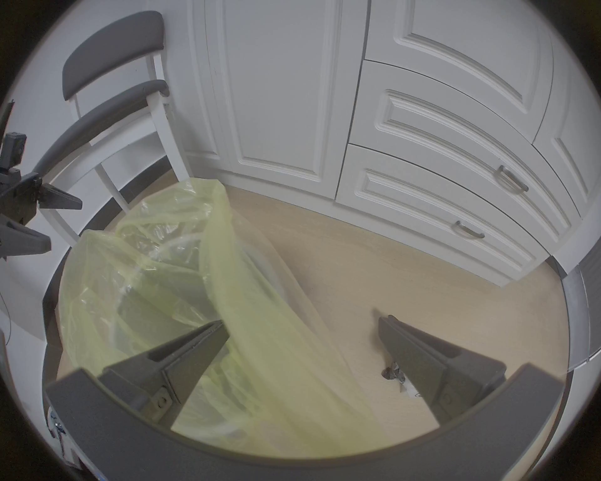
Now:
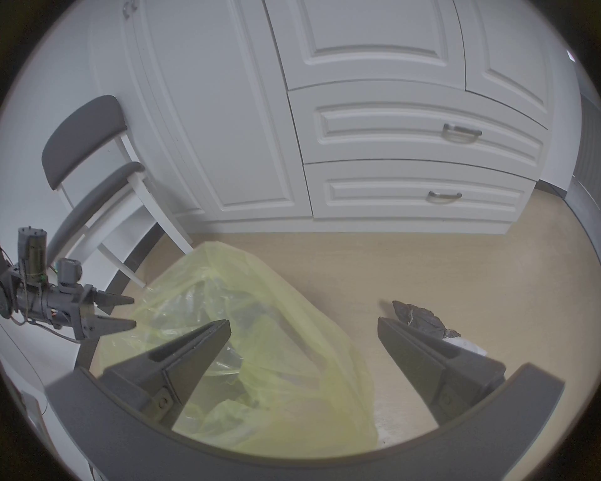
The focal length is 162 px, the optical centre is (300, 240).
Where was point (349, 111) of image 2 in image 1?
[419, 108]
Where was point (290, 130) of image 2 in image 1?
[349, 102]
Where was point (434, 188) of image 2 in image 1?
[464, 220]
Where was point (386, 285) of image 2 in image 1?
[384, 295]
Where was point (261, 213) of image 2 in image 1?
[281, 178]
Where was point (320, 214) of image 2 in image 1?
[343, 201]
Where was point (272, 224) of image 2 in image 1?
[288, 193]
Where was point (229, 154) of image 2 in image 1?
[269, 103]
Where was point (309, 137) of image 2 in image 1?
[366, 116]
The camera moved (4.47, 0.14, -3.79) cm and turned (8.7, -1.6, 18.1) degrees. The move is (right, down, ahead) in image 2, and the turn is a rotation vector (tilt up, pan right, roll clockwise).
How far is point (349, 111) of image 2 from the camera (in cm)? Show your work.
In image 1: (419, 108)
Lens distortion: too large to triangulate
Depth by eye ~ 28.4 cm
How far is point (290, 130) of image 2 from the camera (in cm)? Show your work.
In image 1: (349, 102)
Lens distortion: too large to triangulate
Depth by eye ~ 34.3 cm
